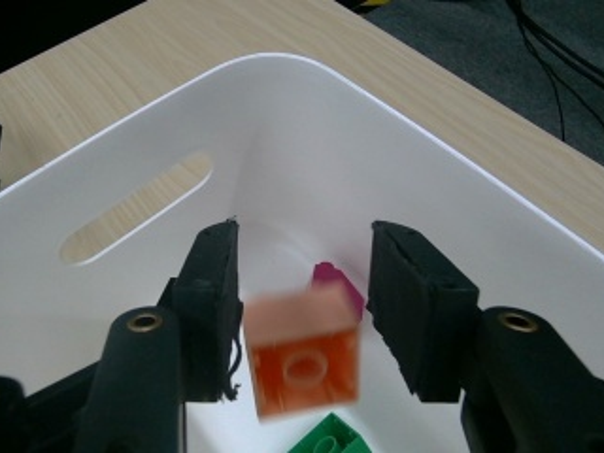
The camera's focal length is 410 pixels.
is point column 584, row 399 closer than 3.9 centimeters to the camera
no
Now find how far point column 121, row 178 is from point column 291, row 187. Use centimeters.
9.8 centimeters
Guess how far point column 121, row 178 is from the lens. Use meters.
0.167 meters
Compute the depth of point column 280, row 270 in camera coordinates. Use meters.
0.276 meters
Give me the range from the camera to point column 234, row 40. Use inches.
15.8 inches
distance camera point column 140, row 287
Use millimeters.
229 millimeters
